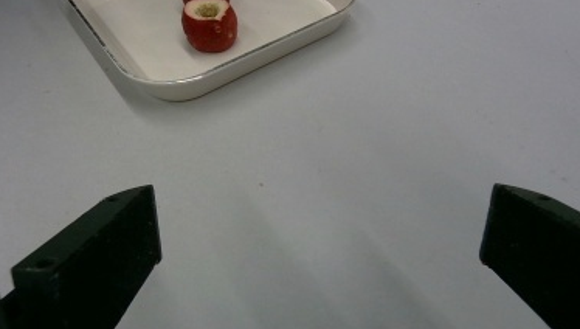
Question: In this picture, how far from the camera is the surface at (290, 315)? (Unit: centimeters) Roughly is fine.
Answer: approx. 12 centimeters

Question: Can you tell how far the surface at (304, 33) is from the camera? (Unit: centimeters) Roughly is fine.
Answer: approx. 19 centimeters

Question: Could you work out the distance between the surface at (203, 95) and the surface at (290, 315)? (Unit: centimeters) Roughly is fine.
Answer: approx. 12 centimeters

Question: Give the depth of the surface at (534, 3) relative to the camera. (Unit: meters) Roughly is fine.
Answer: approx. 0.24 meters

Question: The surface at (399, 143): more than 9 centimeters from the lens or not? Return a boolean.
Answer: true

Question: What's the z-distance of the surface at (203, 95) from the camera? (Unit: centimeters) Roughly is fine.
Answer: approx. 18 centimeters

